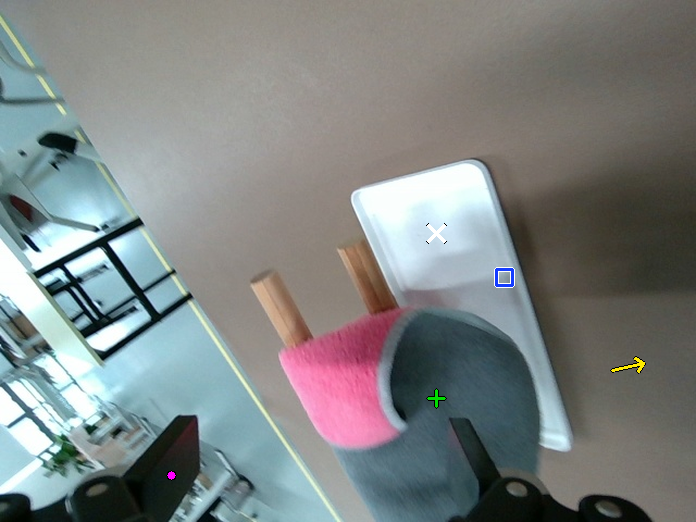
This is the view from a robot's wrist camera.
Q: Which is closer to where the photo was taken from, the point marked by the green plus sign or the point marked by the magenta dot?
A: The point marked by the magenta dot
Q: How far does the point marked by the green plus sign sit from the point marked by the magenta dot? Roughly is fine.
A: 5 inches
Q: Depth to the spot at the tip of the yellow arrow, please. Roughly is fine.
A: 10 inches
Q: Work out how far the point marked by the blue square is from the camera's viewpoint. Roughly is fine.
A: 10 inches
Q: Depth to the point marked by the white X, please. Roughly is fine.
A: 11 inches
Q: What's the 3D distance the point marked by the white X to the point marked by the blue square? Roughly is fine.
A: 2 inches
